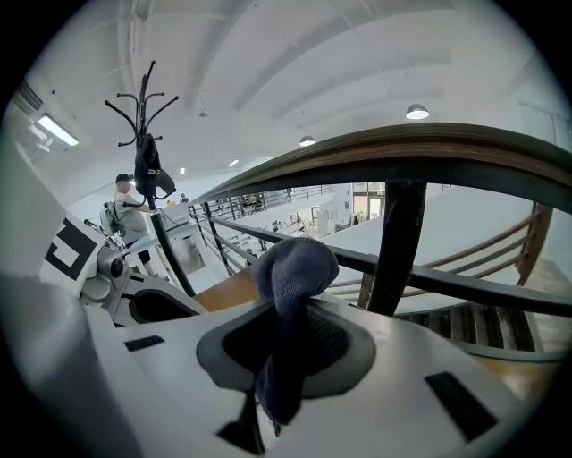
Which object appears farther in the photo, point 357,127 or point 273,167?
point 357,127

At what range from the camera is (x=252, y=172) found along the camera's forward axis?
0.345m

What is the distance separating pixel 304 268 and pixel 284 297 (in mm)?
26

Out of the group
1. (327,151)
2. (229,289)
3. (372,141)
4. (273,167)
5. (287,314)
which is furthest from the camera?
(229,289)

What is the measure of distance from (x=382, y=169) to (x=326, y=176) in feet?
0.296

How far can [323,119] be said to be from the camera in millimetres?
4550

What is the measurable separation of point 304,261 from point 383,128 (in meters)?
0.183

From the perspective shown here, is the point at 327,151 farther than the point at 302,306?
Yes

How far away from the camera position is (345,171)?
0.611ft

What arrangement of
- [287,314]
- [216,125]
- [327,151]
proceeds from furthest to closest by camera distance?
[216,125] → [327,151] → [287,314]

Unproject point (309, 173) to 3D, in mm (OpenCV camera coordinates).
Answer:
(44, -108, 234)

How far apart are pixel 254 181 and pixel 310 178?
0.182 metres

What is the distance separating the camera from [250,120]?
407.5 centimetres

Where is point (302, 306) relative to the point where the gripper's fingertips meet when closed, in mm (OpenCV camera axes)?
(20, 3, -11)

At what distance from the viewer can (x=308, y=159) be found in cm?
21.1

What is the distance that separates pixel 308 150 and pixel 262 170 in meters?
0.143

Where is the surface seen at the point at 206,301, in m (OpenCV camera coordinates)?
(-0.259, 0.222, 0.377)

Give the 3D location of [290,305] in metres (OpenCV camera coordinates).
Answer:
(0.004, 0.054, 0.094)

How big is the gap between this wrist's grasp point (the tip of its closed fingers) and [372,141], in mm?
204

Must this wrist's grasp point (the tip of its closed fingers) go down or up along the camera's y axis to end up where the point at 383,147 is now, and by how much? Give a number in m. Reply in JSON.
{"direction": "up", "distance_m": 0.158}

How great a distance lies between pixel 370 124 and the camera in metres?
4.358

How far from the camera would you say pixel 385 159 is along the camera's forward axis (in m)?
0.139

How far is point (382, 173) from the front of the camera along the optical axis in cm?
15.2

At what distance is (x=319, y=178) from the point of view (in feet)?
0.740

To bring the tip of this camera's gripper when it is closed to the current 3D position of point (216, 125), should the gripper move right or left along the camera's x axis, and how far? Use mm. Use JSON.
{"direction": "left", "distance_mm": 2367}

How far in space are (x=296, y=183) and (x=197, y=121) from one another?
5.382 meters

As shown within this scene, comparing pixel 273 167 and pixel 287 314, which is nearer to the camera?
pixel 287 314
